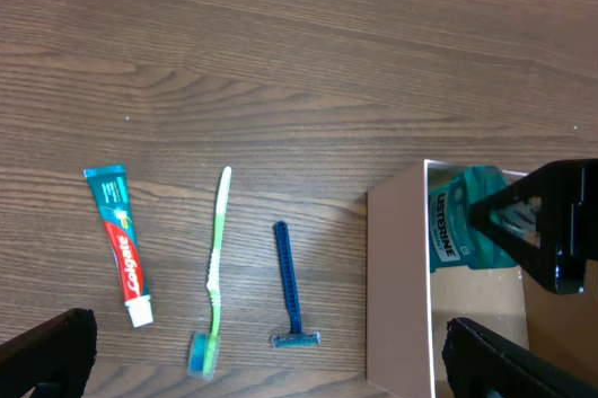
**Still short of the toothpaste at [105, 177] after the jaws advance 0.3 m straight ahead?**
No

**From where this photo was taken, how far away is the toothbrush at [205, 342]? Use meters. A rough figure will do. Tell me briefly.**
0.31 m.

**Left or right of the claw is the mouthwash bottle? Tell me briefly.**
Going by the photo, right.

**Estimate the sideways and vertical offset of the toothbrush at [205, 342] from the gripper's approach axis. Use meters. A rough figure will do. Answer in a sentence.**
The in-plane displacement from the gripper axis to the toothbrush at [205, 342] amounts to 0.05 m to the left and 0.17 m down.

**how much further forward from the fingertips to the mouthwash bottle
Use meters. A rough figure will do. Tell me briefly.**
0.16 m more.

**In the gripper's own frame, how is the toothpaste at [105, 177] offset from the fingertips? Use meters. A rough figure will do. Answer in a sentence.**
Move the gripper 0.15 m to the left, 0.05 m down and 0.23 m forward.

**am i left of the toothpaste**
No

